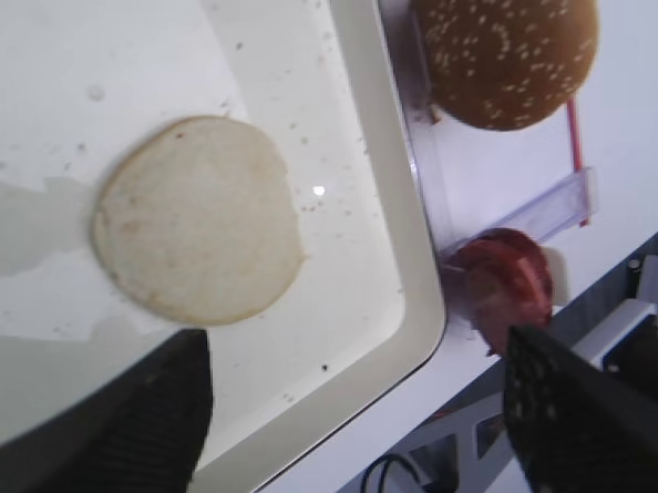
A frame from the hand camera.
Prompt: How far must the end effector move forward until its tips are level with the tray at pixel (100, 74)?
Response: 109 mm.

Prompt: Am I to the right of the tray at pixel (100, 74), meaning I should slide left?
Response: Yes.

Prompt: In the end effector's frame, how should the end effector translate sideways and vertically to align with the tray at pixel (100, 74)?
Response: 94 mm left, then 53 mm up.

